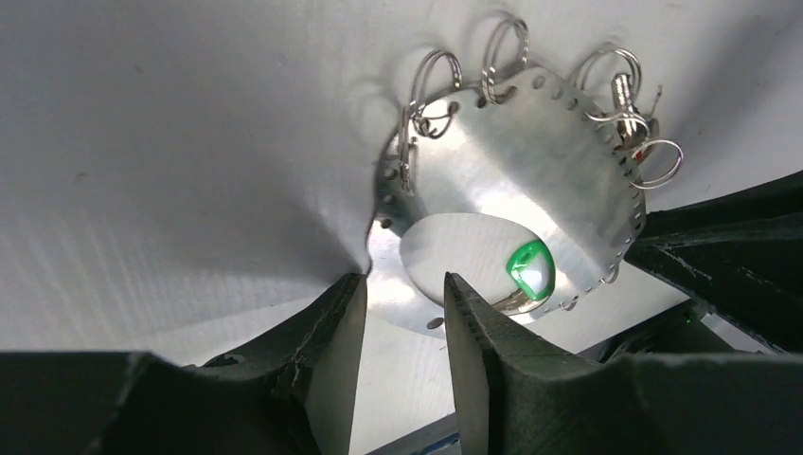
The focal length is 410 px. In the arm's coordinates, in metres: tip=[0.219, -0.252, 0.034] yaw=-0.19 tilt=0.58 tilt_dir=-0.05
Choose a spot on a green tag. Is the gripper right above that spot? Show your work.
Green tag: pixel (530, 264)
Spot straight below the gripper: (392, 268)
Gap right in the picture ≈ 0.068 m
Gap up in the picture ≈ -0.029 m
Picture right, in the arm's axes = (cos(yaw), sin(yaw)) = (cos(-0.19), sin(-0.19)) = (0.982, -0.189)
Picture up, in the arm's axes = (-sin(yaw), cos(yaw)) = (0.189, 0.982)
Move = gap right * picture right + gap up * picture up = 0.068 * (0.982, -0.189) + (-0.029) * (0.189, 0.982) = (0.061, -0.041) m
Goal = tip + move = (0.219, -0.252) + (0.061, -0.041) = (0.280, -0.293) m
Length of the move = sqrt(0.061^2 + (-0.041)^2) = 0.073 m
Lined up (within 0.02 m)? 0.073 >= 0.02, so no
